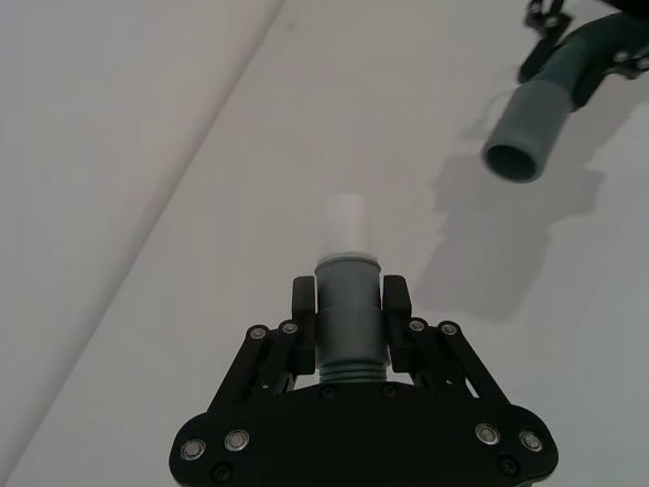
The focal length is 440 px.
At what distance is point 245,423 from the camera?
4.02 inches

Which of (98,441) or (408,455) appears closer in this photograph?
(408,455)

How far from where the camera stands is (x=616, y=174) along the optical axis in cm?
29.2

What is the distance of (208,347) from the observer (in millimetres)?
301

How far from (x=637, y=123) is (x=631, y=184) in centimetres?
5.9

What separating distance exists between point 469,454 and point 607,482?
158 mm

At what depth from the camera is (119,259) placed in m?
0.42

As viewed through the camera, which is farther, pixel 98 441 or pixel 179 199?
pixel 179 199

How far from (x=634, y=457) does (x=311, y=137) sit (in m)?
0.33

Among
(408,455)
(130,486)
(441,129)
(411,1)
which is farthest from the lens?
(411,1)

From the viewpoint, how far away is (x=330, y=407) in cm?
10.5

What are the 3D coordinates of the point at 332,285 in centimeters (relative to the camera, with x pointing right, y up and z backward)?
(0.3, -1.5, -15.3)

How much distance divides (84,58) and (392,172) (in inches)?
11.71

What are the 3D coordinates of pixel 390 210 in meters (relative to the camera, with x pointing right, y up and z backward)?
(0.050, 0.024, -0.324)

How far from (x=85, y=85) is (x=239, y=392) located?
38.6 cm

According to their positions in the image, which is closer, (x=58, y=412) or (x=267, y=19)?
(x=58, y=412)

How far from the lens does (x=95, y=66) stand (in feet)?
1.32

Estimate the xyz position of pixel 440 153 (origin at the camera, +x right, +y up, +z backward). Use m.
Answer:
(0.093, 0.072, -0.347)

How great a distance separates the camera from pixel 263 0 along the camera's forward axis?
0.59m

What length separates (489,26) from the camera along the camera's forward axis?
426mm

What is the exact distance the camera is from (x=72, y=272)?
0.39 meters

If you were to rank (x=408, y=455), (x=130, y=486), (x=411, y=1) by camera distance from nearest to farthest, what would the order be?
(x=408, y=455) → (x=130, y=486) → (x=411, y=1)

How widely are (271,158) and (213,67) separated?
0.20 metres
